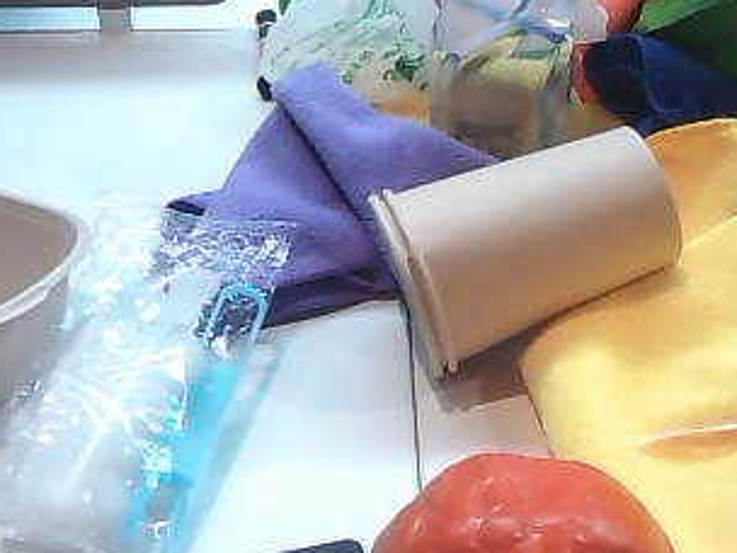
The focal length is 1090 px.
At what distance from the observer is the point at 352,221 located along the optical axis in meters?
0.46

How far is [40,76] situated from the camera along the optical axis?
0.70 m

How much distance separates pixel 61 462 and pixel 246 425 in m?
0.08

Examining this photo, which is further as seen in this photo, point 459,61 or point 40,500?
point 459,61

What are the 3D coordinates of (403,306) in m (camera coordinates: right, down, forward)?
(0.015, 0.012, 0.455)

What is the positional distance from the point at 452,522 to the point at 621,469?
0.345ft

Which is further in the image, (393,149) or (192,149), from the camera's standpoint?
(192,149)

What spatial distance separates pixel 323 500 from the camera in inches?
14.19

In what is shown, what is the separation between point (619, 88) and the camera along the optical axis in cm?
54.2

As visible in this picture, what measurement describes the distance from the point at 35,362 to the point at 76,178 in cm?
19.5

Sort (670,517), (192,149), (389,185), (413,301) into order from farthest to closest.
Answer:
(192,149), (389,185), (413,301), (670,517)

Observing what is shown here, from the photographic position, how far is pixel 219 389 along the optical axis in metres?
0.38

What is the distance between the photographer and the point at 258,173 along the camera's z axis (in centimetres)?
47.9

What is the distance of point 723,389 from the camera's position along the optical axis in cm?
36.5

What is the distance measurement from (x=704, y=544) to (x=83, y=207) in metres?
0.35

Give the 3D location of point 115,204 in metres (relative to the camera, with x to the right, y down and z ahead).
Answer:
(-0.104, -0.029, 0.448)

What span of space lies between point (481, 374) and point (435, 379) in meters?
0.02

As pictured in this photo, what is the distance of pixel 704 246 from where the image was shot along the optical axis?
16.00 inches

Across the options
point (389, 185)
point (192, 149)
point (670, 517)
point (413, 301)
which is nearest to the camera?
point (670, 517)

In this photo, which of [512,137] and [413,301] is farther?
[512,137]

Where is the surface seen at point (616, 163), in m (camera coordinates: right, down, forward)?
(0.088, -0.040, 0.384)

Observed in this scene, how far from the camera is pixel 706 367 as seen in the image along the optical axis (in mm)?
374
